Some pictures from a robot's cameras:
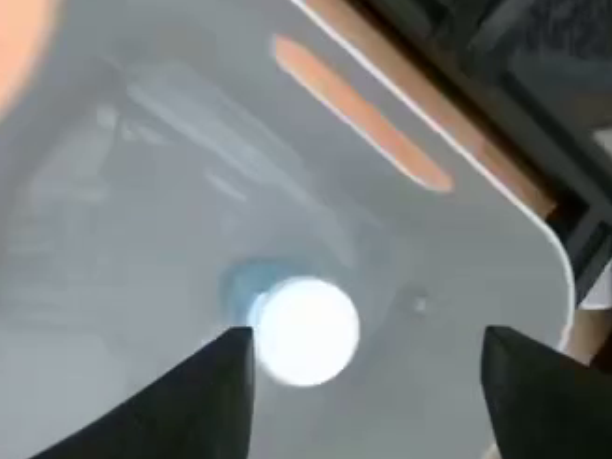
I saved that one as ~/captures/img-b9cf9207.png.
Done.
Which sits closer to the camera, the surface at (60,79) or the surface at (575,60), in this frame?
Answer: the surface at (60,79)
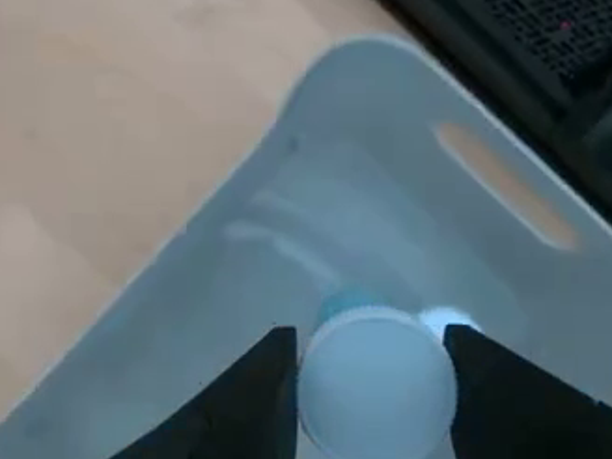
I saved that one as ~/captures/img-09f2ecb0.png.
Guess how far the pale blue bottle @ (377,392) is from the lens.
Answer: 95 millimeters
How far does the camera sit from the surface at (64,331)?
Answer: 226 millimeters
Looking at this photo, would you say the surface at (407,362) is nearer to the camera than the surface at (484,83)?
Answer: yes
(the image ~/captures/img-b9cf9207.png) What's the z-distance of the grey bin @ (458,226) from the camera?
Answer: 164 millimeters
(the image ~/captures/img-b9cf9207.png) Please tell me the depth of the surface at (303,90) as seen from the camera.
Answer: 157 millimeters
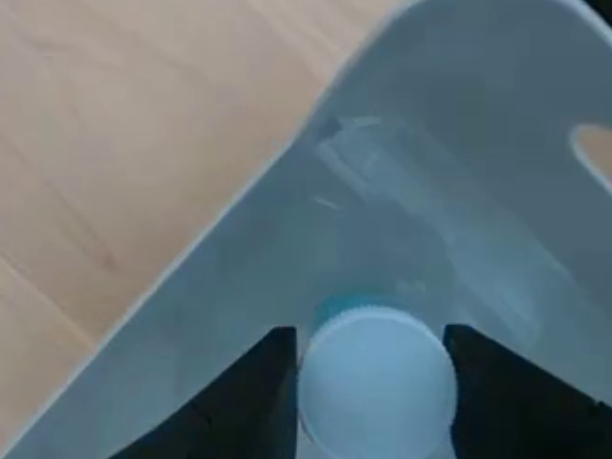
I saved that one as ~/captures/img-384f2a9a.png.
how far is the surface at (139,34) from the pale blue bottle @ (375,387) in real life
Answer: 116 millimeters
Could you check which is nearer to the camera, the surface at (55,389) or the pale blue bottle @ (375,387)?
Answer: the pale blue bottle @ (375,387)
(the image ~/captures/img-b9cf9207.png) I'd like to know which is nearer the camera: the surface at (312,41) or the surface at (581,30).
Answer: the surface at (312,41)
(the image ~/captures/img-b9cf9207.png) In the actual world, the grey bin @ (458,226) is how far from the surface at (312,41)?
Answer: 64 millimeters
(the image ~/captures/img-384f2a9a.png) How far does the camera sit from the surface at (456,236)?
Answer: 171 millimeters
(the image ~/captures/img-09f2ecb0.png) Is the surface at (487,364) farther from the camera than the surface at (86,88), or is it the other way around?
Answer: the surface at (86,88)
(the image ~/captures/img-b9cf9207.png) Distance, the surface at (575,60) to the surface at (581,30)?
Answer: 27 millimeters
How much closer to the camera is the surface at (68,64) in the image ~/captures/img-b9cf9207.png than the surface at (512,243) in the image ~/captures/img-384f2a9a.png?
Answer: 29 millimeters
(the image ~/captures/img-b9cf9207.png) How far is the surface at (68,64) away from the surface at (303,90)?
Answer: 57 millimeters
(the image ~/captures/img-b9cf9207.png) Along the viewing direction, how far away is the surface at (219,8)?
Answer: 138 millimeters
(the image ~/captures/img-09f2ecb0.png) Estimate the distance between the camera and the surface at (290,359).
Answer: 90 millimeters
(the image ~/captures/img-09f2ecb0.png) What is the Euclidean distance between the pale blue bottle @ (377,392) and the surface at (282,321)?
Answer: 142 millimeters
